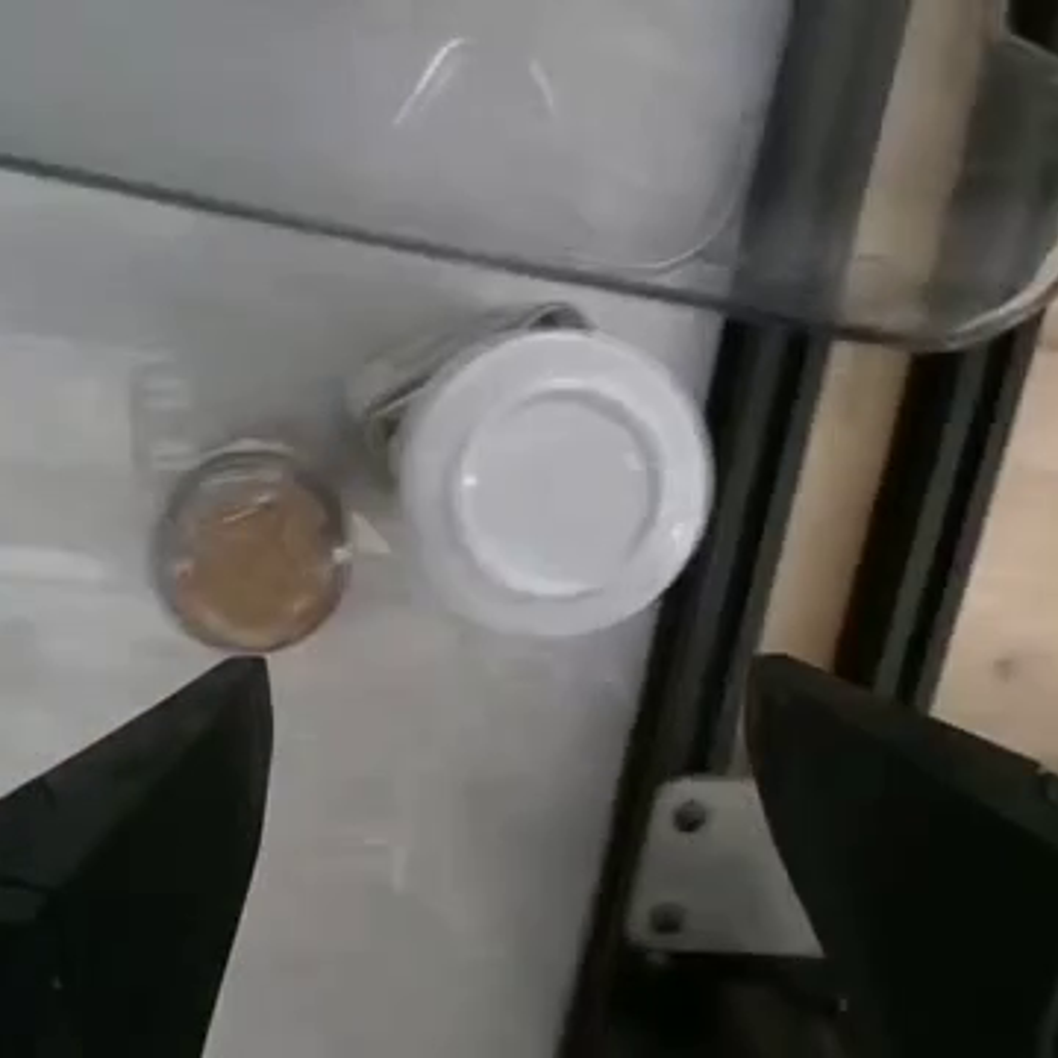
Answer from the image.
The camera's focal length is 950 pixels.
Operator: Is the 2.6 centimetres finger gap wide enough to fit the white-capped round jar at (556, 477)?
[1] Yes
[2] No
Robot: [2]
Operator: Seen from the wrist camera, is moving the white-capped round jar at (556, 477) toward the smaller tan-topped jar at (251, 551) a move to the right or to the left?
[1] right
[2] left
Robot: [2]
